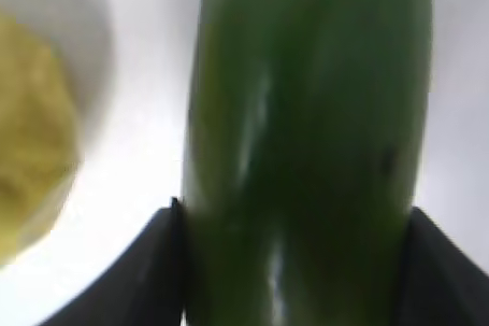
How far is the cucumber at (307, 133) from the end of the gripper fingers, in metres?
Answer:
0.04m
How far is the pear at (1, 156) from the end of the gripper fingers?
1. 0.02m
2. 0.06m
3. 0.10m
4. 0.04m
Answer:
2
